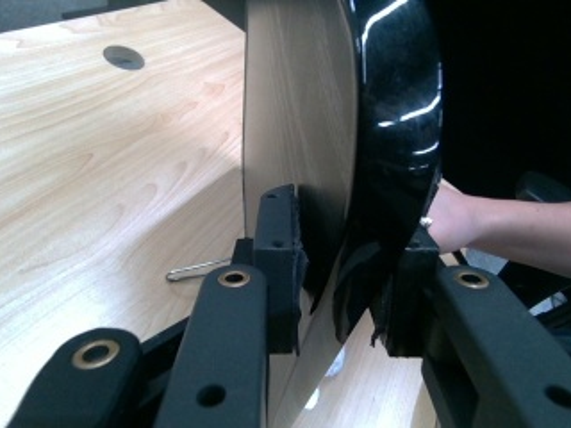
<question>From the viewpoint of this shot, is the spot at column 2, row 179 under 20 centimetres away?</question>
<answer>No.</answer>
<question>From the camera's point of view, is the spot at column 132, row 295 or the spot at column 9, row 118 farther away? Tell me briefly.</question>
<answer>The spot at column 9, row 118, by depth.</answer>
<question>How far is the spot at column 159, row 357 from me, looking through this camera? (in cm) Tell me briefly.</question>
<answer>It's about 7.0 centimetres away.</answer>
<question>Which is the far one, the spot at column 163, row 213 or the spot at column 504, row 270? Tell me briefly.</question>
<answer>The spot at column 504, row 270 sits farther back.</answer>
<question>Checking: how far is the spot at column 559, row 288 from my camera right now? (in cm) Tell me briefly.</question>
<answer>Approximately 55.2 centimetres.</answer>
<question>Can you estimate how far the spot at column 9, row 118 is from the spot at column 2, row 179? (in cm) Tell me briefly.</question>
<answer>Approximately 7.5 centimetres.</answer>
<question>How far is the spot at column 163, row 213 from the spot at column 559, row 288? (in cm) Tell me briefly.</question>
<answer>Straight line: 55.4 centimetres.</answer>
